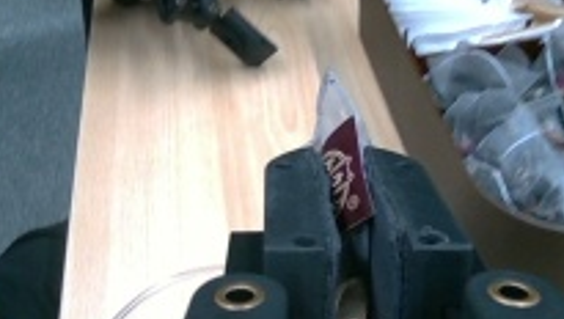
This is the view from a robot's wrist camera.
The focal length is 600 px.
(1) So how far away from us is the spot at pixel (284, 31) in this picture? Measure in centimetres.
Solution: It's roughly 41 centimetres from the lens.
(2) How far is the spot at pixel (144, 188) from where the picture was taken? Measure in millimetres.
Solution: Roughly 328 millimetres from the viewpoint.
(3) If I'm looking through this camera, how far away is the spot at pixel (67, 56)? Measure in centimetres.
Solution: About 152 centimetres from the camera.
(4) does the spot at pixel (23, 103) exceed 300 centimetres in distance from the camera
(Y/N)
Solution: N
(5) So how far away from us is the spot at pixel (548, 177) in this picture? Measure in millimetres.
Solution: I'd estimate 242 millimetres.
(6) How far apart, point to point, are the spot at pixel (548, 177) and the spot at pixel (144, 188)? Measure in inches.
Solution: Around 8 inches.
